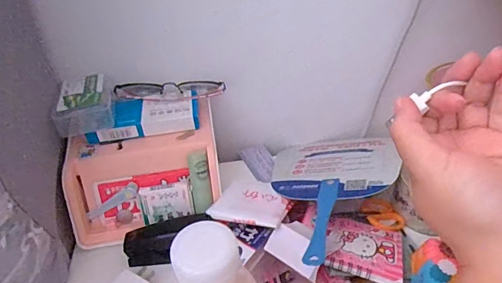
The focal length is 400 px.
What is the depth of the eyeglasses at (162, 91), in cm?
49.9
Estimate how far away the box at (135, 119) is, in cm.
48.2
